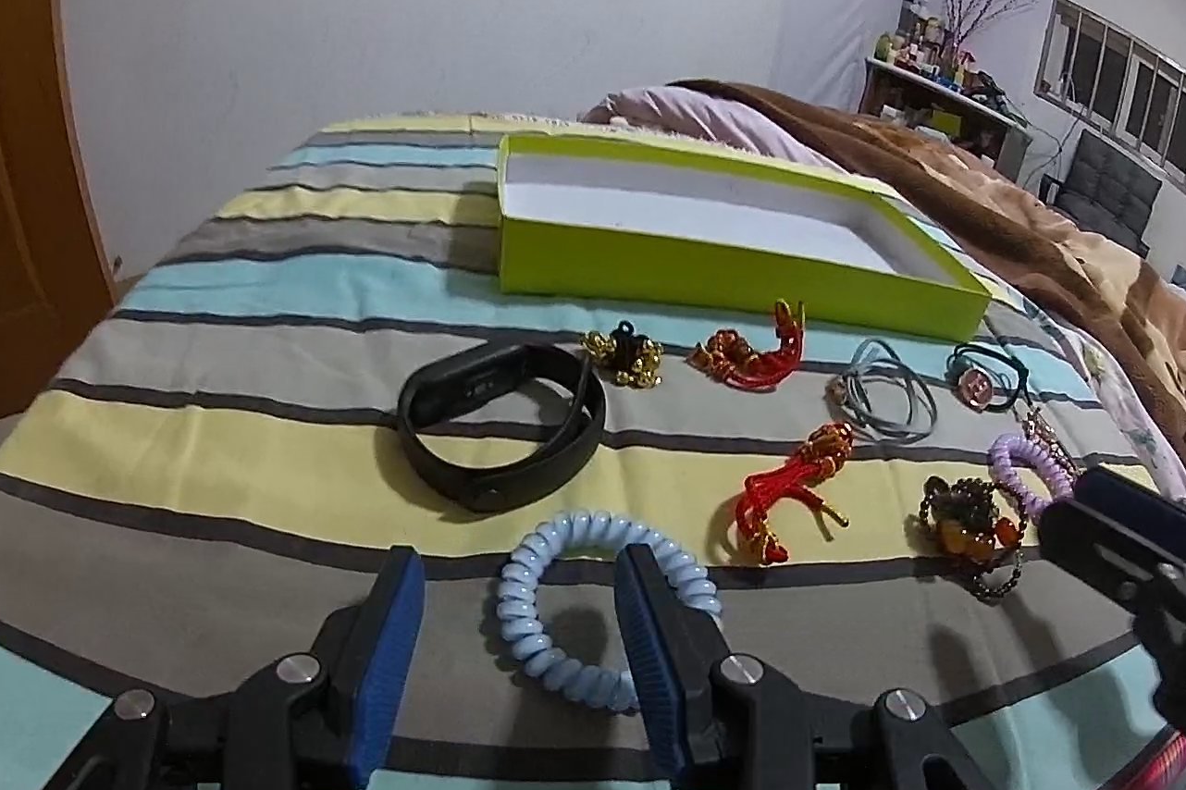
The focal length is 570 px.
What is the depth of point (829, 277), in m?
0.230
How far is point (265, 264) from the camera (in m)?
0.249
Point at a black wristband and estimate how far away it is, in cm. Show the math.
Location: (450, 388)
Endpoints: (407, 459), (602, 388)
Size in the image = √((602 − 407)² + (459 − 388)²) = 208 px
True size ≈ 6.4 cm
Depth = focal length × true size / size in the image = 570 × 6.4 / 208 = 17.5 cm
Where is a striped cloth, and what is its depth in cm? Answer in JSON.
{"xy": [208, 480], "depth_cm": 15.2}
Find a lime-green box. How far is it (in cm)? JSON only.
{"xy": [583, 192], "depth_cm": 33.8}
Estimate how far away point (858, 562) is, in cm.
14.5
